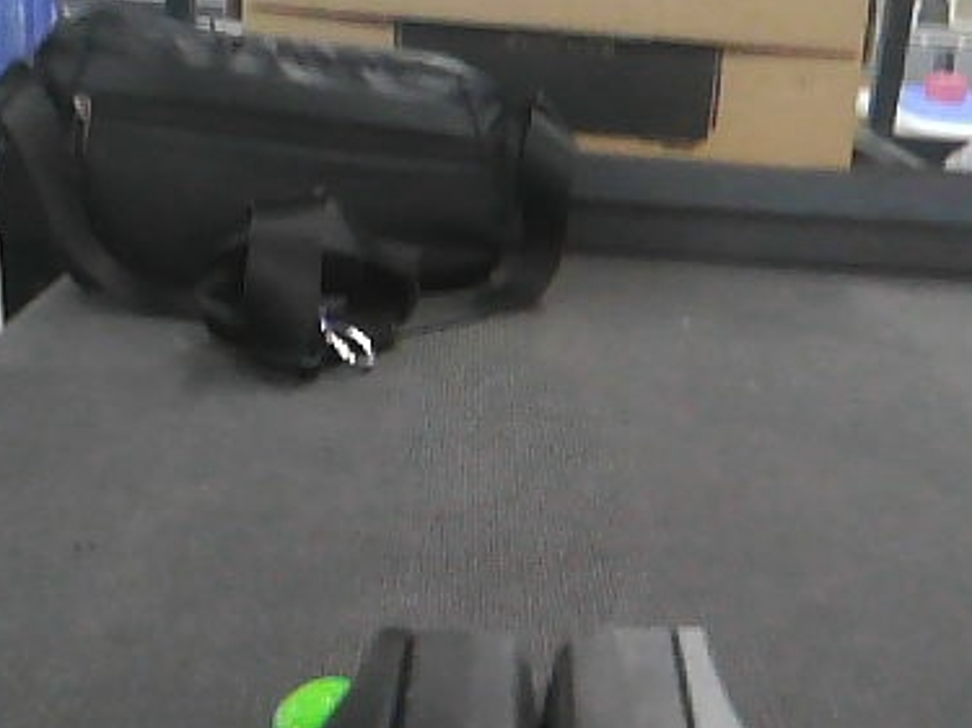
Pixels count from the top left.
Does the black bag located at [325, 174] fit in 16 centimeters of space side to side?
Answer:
no
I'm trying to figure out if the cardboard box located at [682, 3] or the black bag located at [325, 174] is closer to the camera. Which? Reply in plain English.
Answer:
Pretty sure it's the black bag.
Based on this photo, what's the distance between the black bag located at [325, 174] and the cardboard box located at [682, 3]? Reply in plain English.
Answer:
About 30.2 centimeters.
